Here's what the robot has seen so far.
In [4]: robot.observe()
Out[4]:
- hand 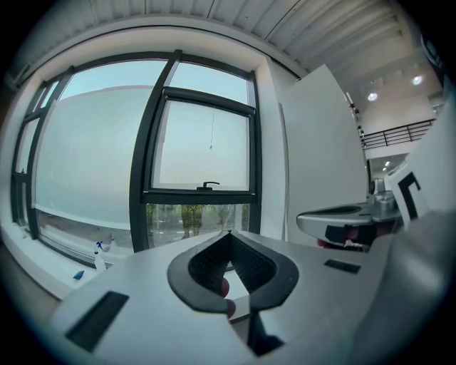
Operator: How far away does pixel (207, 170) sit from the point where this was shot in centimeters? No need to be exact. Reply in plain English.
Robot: In this image, the depth of pixel (207, 170) is roughly 84 cm.
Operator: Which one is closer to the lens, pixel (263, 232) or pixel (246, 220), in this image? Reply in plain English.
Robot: When pixel (263, 232) and pixel (246, 220) are compared by distance to the camera, the closer is pixel (263, 232).
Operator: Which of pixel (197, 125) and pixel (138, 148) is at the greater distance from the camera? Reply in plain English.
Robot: Ranking pixel (197, 125) and pixel (138, 148) by depth, the farther comes out as pixel (197, 125).
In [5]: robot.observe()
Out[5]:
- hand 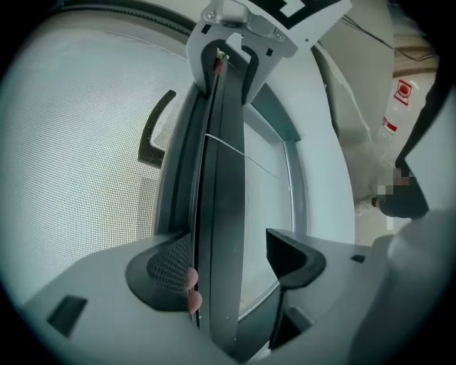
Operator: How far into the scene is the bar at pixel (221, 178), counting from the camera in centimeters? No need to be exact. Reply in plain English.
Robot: The range from the camera to the bar at pixel (221, 178) is 15 cm.
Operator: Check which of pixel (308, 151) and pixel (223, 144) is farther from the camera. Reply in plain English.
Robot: Comparing how far pixel (308, 151) and pixel (223, 144) are from the camera, the farther is pixel (308, 151).
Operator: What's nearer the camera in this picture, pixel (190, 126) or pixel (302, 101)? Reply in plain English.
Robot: Of pixel (190, 126) and pixel (302, 101), nearest the camera position is pixel (190, 126).
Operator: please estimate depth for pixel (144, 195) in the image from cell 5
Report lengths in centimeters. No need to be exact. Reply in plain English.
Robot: As far as I can tell, pixel (144, 195) in the image from cell 5 is 13 cm from the camera.
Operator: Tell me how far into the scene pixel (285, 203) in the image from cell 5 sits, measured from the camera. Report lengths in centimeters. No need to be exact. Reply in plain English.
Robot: Relative to the camera, pixel (285, 203) in the image from cell 5 sits at a depth of 60 cm.
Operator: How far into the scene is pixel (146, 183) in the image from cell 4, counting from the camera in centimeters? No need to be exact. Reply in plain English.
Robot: Along the camera's viewing axis, pixel (146, 183) in the image from cell 4 is 61 cm out.
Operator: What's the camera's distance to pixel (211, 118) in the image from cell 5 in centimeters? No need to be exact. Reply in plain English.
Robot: Measured from the camera, pixel (211, 118) in the image from cell 5 is 12 cm away.
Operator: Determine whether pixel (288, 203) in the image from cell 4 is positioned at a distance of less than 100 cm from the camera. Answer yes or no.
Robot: Yes.
